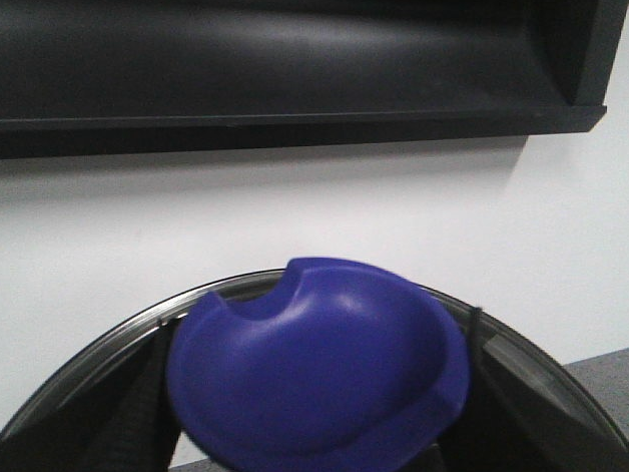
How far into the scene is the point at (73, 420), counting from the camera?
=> 68 millimeters.
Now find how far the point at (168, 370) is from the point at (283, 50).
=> 302 millimeters.
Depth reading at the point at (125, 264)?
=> 385 millimeters.
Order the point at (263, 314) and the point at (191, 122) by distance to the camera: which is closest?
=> The point at (263, 314).
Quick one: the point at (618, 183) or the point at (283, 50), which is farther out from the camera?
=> The point at (618, 183).
